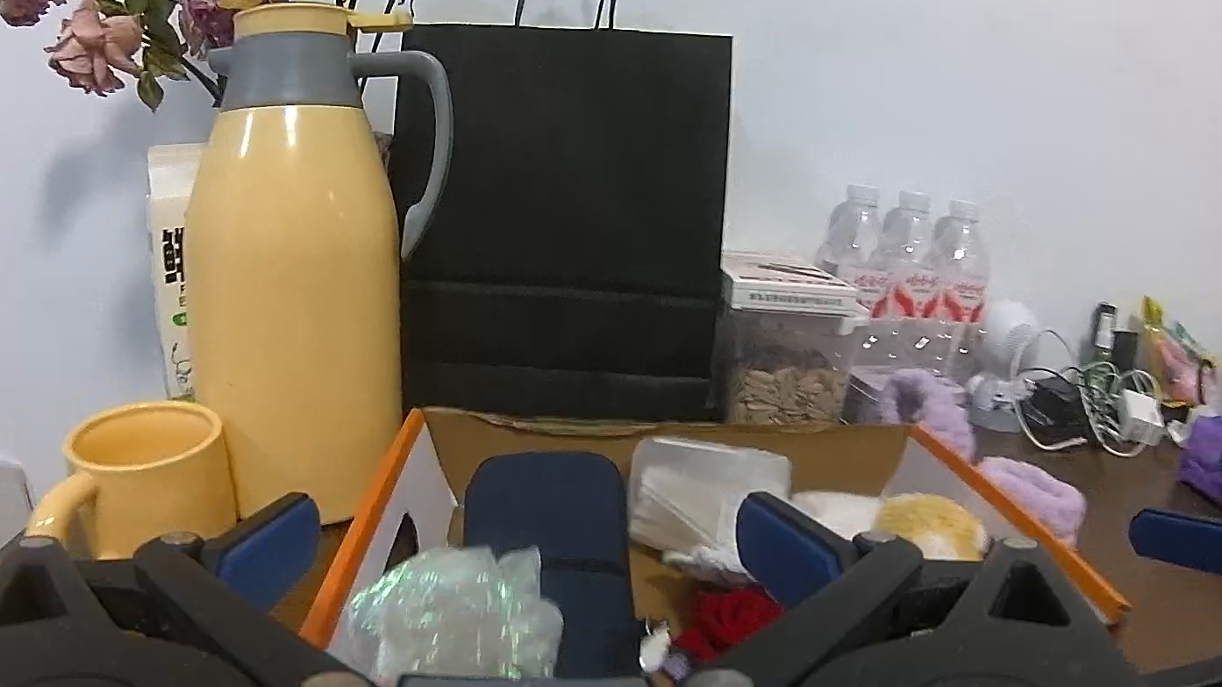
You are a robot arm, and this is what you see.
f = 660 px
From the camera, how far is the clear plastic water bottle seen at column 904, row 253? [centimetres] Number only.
56.0
